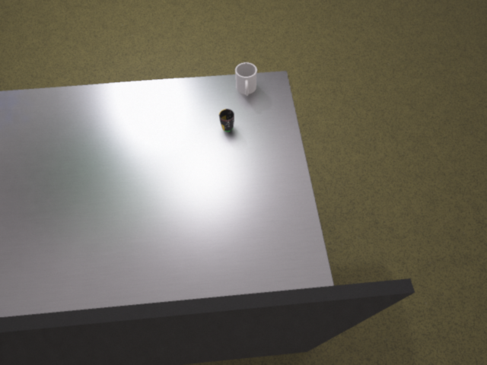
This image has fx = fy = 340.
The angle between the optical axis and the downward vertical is 31 deg.
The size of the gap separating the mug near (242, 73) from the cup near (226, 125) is 0.102 meters.
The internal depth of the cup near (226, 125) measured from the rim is 0.053 meters.
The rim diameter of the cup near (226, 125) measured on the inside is 0.044 meters.
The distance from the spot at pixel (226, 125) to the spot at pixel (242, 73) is 0.239 meters.
